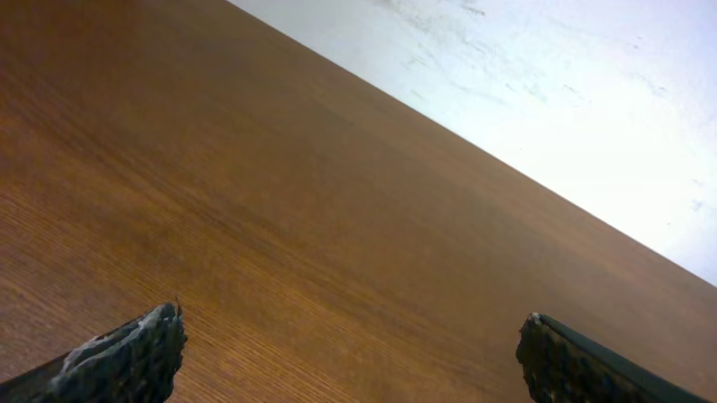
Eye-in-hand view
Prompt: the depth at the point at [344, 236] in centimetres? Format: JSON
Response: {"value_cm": 34.0}

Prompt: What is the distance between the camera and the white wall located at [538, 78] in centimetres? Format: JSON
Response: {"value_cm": 53.2}

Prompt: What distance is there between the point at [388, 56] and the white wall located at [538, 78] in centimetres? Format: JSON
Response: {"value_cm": 22.9}

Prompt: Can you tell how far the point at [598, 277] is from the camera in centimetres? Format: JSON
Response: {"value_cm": 47.9}

